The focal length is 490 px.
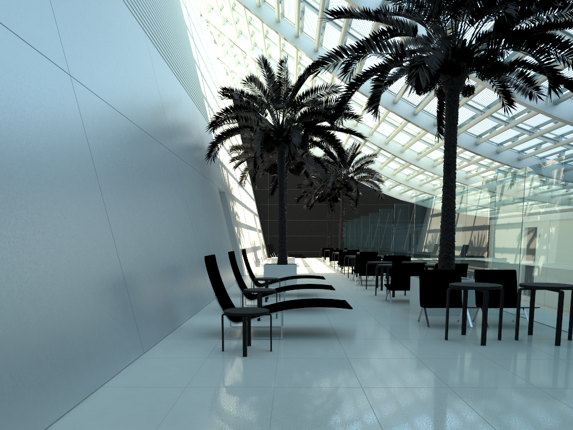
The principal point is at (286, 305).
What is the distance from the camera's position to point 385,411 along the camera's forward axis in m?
3.93

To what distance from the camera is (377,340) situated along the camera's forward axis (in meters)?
6.74

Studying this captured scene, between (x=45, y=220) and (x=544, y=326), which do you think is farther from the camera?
(x=544, y=326)

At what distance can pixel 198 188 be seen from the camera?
41.3 feet

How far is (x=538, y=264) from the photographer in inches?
322

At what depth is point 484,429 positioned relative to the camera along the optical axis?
3.56 meters

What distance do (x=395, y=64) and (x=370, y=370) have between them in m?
5.84

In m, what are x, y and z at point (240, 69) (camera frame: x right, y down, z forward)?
(-2.94, -15.27, 31.49)

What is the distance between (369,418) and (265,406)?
2.83ft

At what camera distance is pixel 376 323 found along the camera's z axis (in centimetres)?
812

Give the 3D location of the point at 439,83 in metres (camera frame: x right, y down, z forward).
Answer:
(3.04, -4.41, 9.70)

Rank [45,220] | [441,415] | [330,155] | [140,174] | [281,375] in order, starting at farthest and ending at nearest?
[330,155] → [140,174] → [281,375] → [45,220] → [441,415]

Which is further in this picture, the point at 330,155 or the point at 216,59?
the point at 216,59

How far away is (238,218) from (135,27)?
12.3 metres

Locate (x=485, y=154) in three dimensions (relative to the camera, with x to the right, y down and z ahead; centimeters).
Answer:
(830, -630, 2035)

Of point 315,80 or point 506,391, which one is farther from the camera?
point 315,80

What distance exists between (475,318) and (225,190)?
12.9 metres

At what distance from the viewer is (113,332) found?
5.14m

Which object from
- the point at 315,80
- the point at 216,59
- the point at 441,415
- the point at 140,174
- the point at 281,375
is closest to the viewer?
the point at 441,415

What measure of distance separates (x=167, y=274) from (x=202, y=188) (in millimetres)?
6139

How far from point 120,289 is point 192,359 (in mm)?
1160

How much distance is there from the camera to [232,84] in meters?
37.4

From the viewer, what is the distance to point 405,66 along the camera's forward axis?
977 cm
